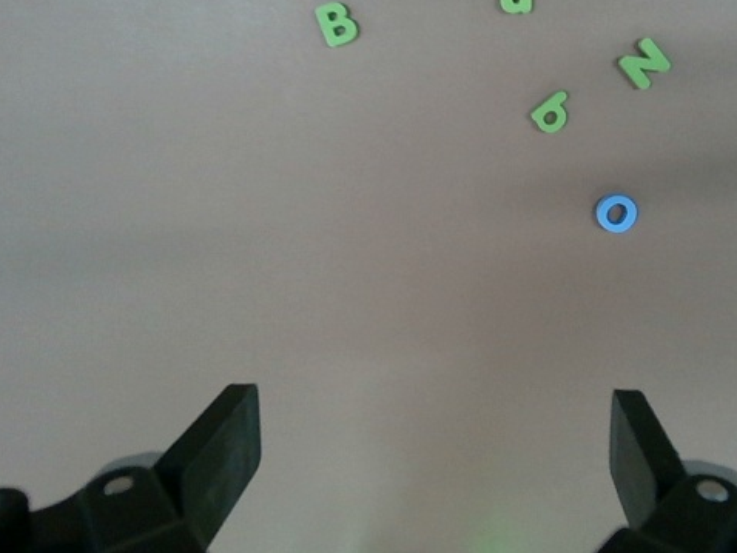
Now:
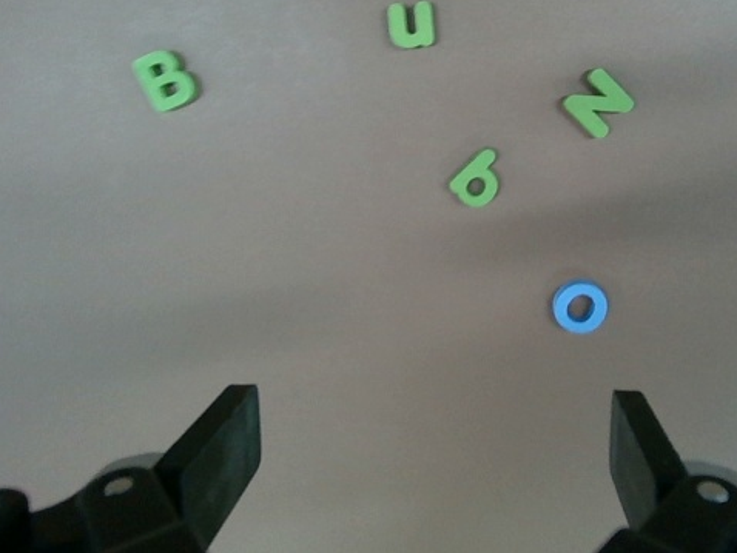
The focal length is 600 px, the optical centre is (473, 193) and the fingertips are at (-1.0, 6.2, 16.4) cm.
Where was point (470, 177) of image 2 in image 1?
[547, 110]
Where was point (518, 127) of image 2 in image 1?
[585, 76]
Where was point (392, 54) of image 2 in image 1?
[499, 17]
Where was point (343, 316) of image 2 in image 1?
[443, 206]
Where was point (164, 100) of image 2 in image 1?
[334, 39]
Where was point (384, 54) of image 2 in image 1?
[494, 16]
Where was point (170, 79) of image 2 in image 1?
[340, 23]
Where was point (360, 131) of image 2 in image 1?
[470, 71]
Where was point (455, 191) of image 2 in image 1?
[535, 120]
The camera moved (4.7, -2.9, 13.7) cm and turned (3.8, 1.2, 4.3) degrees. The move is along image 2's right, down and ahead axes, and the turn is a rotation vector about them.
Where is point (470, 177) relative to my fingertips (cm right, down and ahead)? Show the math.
Same point in image 1: (547, 110)
Lens distortion: small
Corrected for the turn = (547, 110) rotated by (-3.8, -1.2, -4.3) degrees = (529, 146)
Disparity in x = 529 - 470 = 59 px
Pixels from centre = 529 - 473 = 56 px
Depth = (focal length · move right - pixels from centre · move ahead) / disparity = (600 · 4.7 - 56 · 13.7) / 59 = (2820 - 767.2) / 59 = 2052.8 / 59 = 34.8 cm
Right of the camera = (x - centre x) · depth / focal length = (470 - 473) · 34.8 / 600 = -0.2 cm
Down from the camera = (y - centre y) · depth / focal length = (177 - 193) · 34.8 / 600 = -0.9 cm
From the fingertips = (right, down, depth) - fingertips = (-0.2, -0.9, 34.8) - (-1.0, 6.2, 16.4) = (0.8, -7.1, 18.4) cm
Would the fingertips close on that exact spot? no
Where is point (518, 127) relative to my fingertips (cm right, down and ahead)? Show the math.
Same point in image 1: (585, 76)
Lens distortion: small
Corrected for the turn = (585, 76) rotated by (-3.8, -1.2, -4.3) degrees = (563, 110)
Disparity in x = 563 - 518 = 45 px
Pixels from centre = 563 - 473 = 90 px
Depth = (focal length · move right - pixels from centre · move ahead) / disparity = (600 · 4.7 - 90 · 13.7) / 45 = (2820 - 1233) / 45 = 1587 / 45 = 35.3 cm
Right of the camera = (x - centre x) · depth / focal length = (518 - 473) · 35.3 / 600 = 2.6 cm
Down from the camera = (y - centre y) · depth / focal length = (127 - 193) · 35.3 / 600 = -3.9 cm
From the fingertips = (right, down, depth) - fingertips = (2.6, -3.9, 35.3) - (-1.0, 6.2, 16.4) = (3.6, -10.1, 18.9) cm
Would the fingertips close on that exact spot? no
